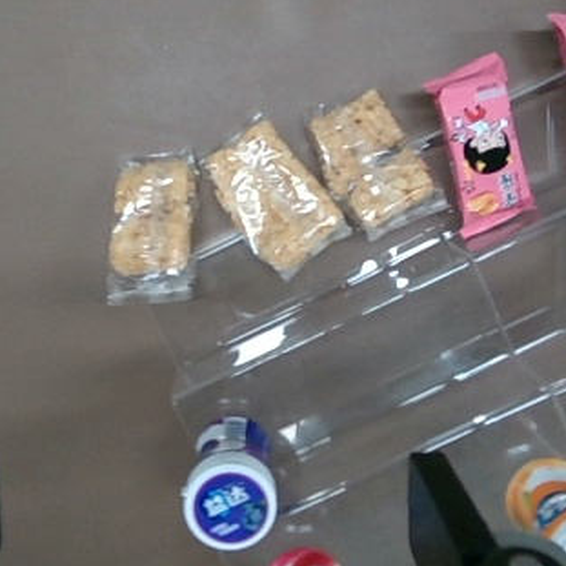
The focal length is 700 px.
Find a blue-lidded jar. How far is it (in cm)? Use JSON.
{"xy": [232, 495], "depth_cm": 41.1}
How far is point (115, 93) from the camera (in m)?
0.56
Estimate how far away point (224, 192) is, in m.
0.54
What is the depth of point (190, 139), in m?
0.56
